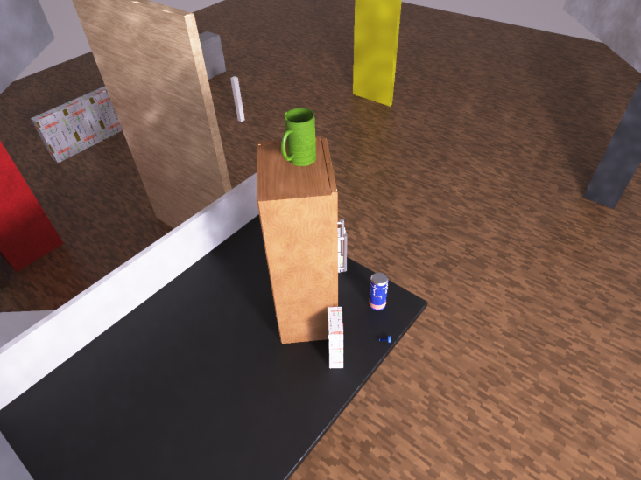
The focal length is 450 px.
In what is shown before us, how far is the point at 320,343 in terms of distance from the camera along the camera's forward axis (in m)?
1.372

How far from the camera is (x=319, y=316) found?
1292 mm

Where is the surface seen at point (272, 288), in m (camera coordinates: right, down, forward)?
(-0.126, 0.127, 1.184)

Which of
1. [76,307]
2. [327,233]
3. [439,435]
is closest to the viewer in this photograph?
[327,233]

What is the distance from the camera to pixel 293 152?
40.99 inches

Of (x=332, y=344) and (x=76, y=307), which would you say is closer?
(x=332, y=344)

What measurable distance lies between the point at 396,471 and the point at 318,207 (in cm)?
125.7

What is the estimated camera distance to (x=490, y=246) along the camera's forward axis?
8.464ft

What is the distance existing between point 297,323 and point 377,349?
259 mm

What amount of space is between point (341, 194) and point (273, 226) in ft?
6.427

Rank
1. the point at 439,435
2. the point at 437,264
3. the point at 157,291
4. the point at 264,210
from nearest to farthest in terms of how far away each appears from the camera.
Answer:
the point at 264,210
the point at 157,291
the point at 439,435
the point at 437,264

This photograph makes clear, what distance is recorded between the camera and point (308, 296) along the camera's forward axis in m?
1.225

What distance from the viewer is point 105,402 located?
1253 mm

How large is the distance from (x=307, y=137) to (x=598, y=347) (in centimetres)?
185.6

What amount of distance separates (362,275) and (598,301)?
1.462 m

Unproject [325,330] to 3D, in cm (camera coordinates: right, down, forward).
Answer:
(1.4, 27.3, 134.8)

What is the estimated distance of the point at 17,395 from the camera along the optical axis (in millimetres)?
1272

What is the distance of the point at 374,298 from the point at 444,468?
2.757 feet

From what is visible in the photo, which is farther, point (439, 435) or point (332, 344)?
point (439, 435)

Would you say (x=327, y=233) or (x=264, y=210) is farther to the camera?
(x=327, y=233)

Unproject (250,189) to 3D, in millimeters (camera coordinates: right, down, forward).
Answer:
(-263, -192, 1696)

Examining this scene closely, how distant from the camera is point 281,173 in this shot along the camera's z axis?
1045mm

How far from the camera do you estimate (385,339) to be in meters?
1.361
